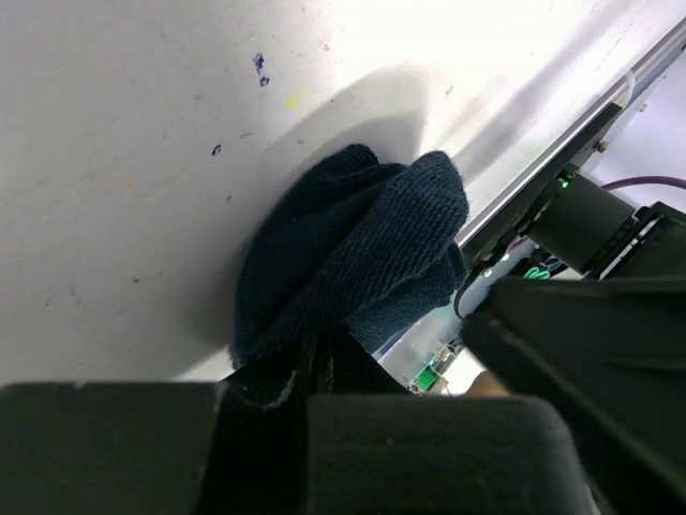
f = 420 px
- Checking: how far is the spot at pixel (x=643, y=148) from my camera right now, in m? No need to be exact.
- Maybe 0.56 metres.
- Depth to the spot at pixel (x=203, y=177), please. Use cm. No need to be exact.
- About 8 centimetres.
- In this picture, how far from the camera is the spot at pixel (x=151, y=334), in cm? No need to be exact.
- Roughly 10 centimetres.
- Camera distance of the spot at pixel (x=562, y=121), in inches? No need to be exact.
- The spot at pixel (x=562, y=121) sits about 11 inches away.
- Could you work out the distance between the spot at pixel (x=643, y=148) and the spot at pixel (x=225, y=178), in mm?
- Roughly 655 millimetres in a straight line.
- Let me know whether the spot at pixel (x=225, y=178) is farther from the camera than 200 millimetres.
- no
